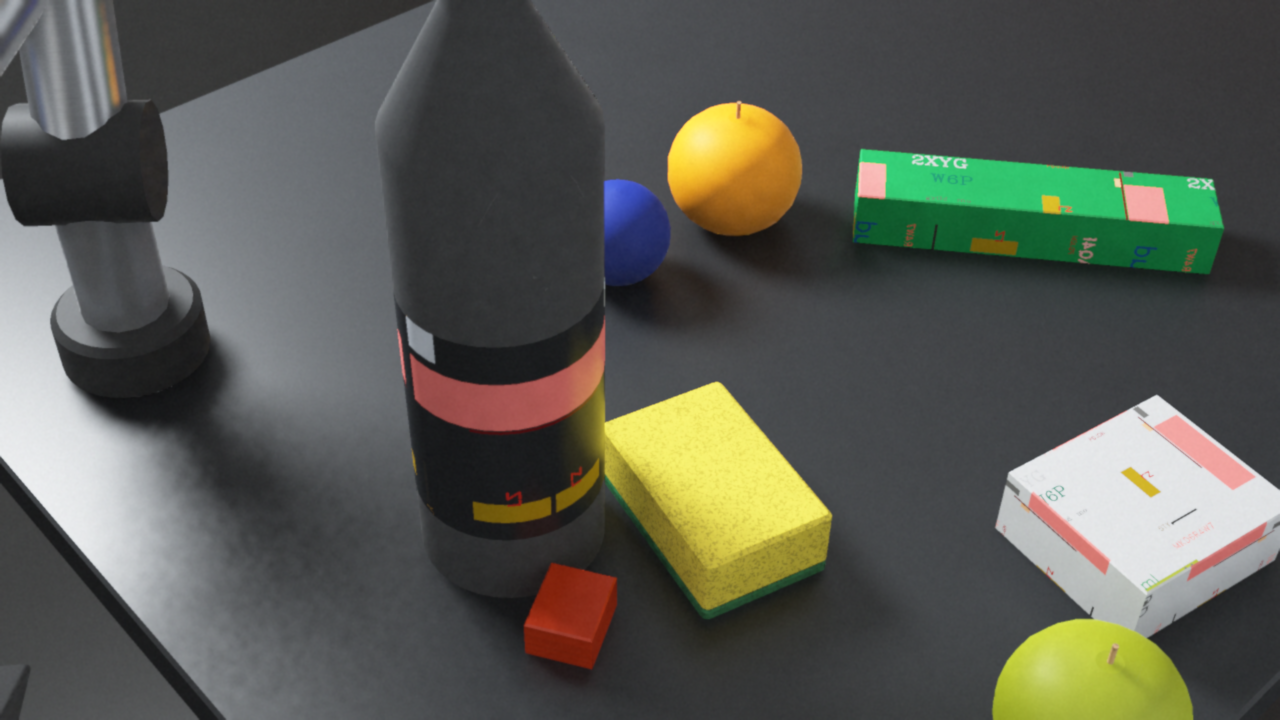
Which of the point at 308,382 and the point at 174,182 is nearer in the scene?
the point at 308,382

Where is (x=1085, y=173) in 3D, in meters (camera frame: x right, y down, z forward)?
(0.260, -0.109, 0.936)

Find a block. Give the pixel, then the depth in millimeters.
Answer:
[570,615], 706 millimeters

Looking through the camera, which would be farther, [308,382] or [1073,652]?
[308,382]

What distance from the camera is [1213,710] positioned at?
27.51 inches

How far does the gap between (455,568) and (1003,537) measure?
26.2cm

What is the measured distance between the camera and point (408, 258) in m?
0.623

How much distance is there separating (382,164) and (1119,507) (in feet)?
1.211

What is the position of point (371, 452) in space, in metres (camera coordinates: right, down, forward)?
(-0.135, 0.047, 0.808)

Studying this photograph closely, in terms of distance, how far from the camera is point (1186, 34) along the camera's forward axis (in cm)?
112.1

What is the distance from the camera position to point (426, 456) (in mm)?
699

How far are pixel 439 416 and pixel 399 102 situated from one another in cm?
14.3

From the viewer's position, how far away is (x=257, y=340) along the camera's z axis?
870mm

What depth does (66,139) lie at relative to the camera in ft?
2.458

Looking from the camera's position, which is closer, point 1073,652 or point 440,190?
point 440,190

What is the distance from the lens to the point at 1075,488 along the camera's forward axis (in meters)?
0.741

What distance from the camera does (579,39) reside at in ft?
3.626

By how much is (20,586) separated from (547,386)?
1.164 metres
